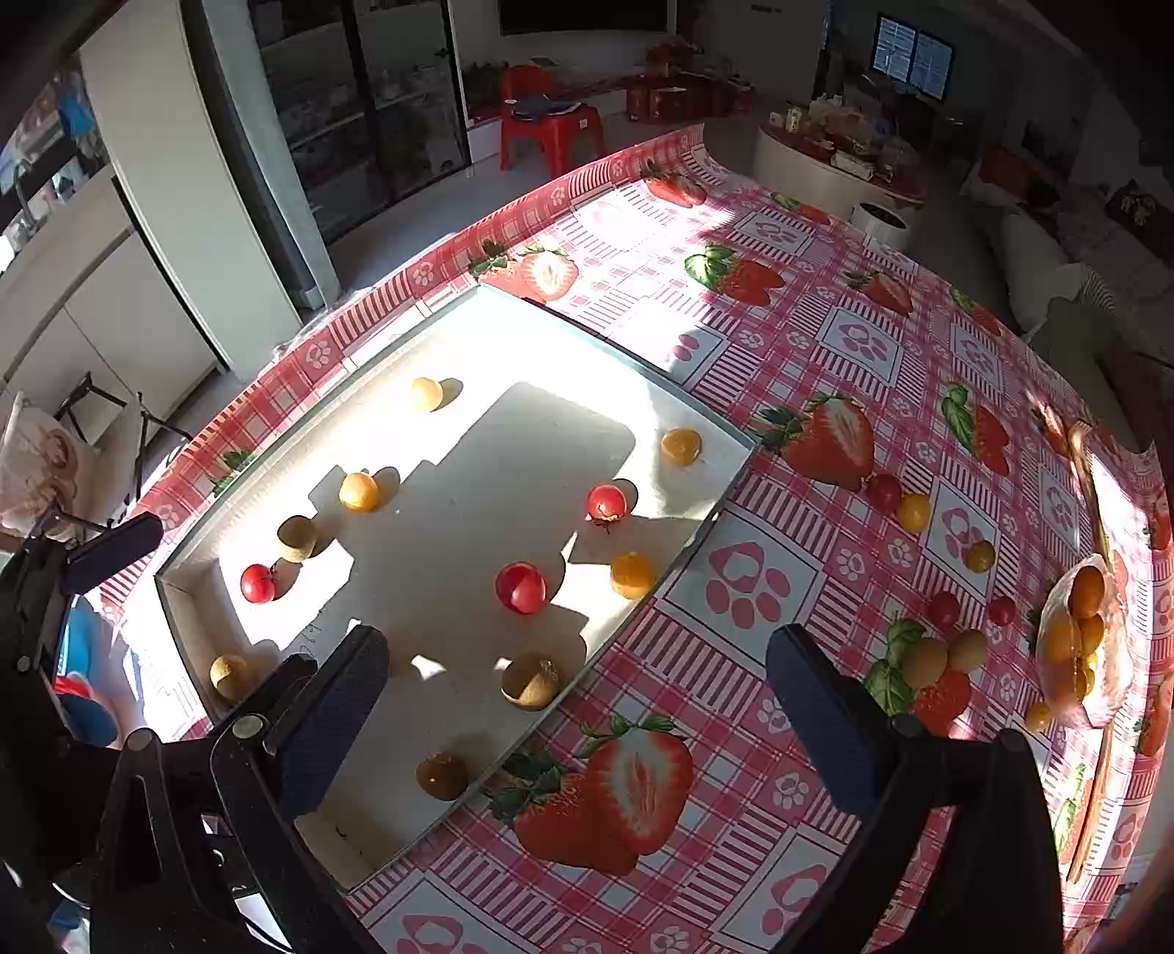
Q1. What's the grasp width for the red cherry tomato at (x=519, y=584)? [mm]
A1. 23 millimeters.

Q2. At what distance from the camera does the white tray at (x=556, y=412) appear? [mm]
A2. 261 millimeters.

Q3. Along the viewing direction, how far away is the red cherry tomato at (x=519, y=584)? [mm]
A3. 194 millimeters.

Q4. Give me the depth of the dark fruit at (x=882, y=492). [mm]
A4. 221 millimeters.

